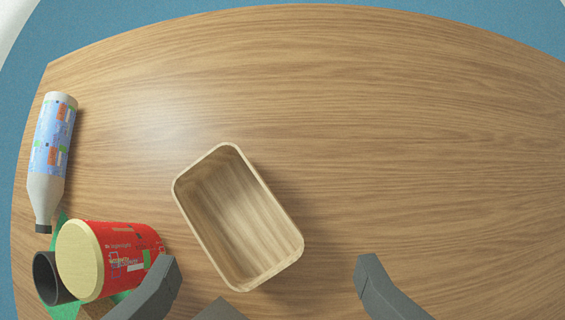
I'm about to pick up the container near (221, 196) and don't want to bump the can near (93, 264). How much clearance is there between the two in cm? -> 5.9
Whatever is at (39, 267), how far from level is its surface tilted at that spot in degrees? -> 90
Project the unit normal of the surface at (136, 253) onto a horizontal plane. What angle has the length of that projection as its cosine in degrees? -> 0
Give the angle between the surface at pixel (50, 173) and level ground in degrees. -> 70
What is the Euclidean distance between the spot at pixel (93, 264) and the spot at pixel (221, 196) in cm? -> 14.9
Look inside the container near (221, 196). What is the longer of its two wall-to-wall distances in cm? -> 11.9
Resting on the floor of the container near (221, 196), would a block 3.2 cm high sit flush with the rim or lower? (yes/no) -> Yes.
